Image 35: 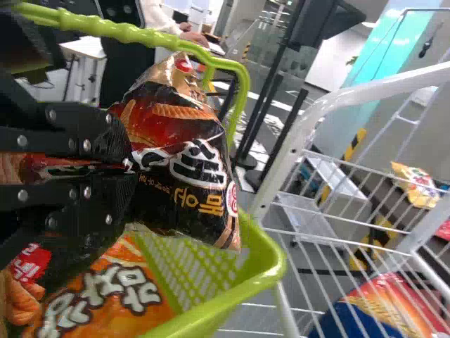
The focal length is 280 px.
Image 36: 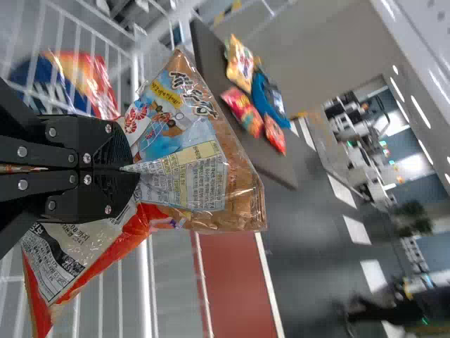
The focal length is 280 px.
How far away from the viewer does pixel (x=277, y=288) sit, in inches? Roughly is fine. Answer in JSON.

{"value_in": 97}

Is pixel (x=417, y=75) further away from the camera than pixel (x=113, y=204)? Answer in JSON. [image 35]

{"value": true}

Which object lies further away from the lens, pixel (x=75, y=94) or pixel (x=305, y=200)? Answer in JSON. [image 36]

{"value": "pixel (x=305, y=200)"}

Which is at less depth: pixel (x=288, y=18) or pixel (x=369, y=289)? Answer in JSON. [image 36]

{"value": "pixel (x=288, y=18)"}

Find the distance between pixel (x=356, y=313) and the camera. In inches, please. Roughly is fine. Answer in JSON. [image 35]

{"value_in": 12}

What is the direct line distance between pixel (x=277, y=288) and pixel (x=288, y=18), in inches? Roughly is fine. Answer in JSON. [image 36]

{"value_in": 85}

